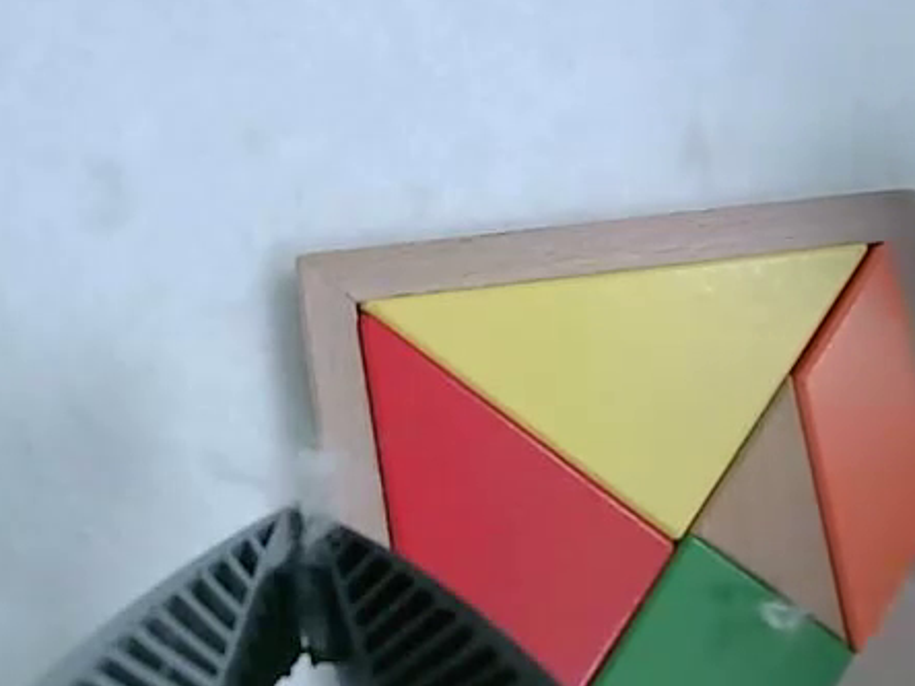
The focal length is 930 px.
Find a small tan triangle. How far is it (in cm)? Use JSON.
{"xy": [761, 518], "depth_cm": 15.8}
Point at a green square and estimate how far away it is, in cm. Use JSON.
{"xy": [720, 676], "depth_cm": 15.4}
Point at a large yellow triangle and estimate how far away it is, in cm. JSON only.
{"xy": [641, 371], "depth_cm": 16.0}
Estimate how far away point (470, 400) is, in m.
0.157
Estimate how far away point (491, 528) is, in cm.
15.4
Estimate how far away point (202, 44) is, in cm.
17.4
